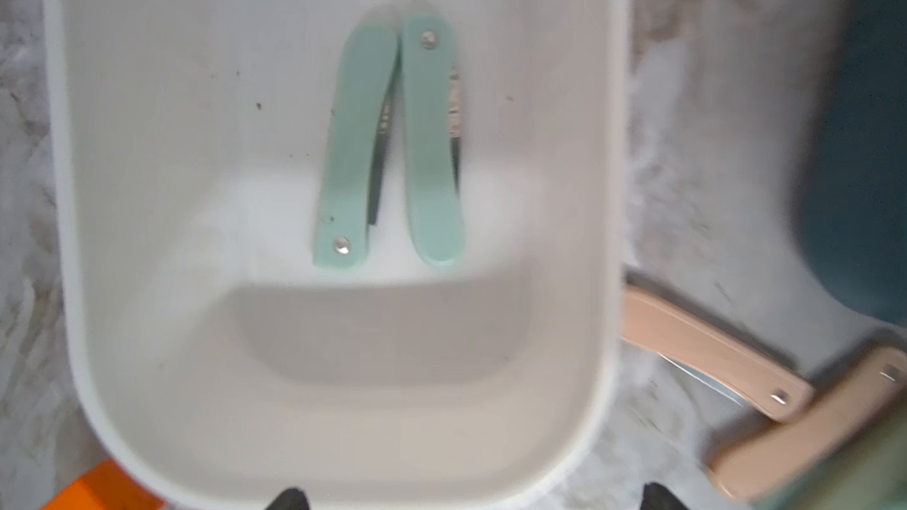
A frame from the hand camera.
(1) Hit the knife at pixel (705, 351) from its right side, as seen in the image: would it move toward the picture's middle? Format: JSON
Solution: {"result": "yes"}
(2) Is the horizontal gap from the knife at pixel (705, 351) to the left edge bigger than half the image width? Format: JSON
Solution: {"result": "yes"}
